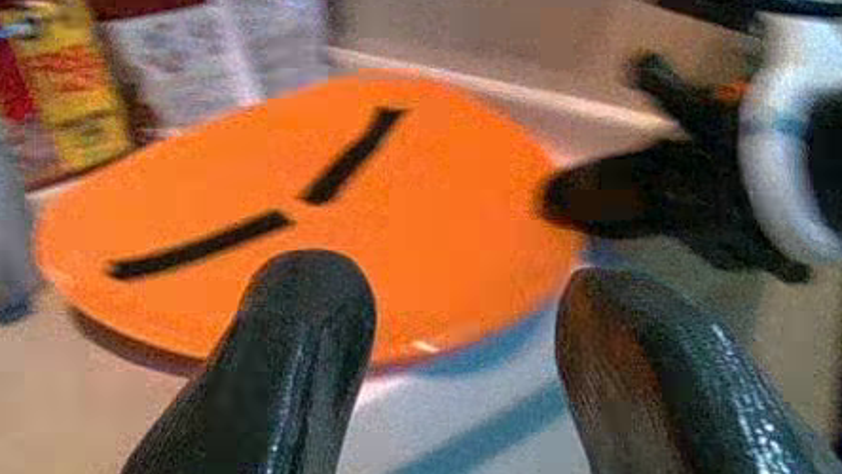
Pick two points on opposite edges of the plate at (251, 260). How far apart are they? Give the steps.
Actual span: about 20.5 cm
Edge pixels: (89, 315), (552, 161)
Span in pixels = sqrt((552 - 89)^2 + (315 - 161)^2) = 488 px
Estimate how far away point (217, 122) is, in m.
0.417
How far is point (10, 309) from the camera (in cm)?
35.8
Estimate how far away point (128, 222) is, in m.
0.353
